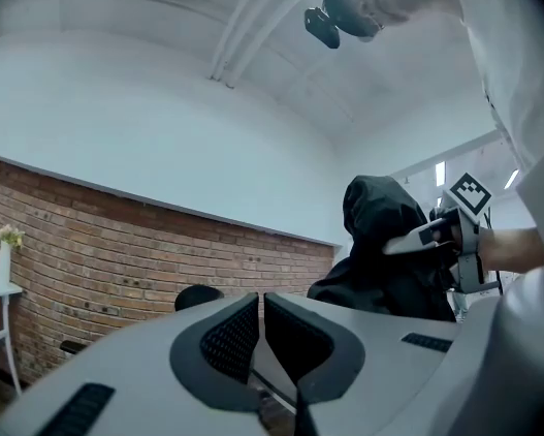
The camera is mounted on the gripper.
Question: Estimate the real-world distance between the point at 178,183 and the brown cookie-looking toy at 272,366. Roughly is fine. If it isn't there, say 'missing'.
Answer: missing

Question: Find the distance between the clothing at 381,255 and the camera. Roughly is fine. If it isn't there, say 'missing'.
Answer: Approximately 20 cm.

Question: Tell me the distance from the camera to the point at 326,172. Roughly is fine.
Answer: Approximately 193 cm.

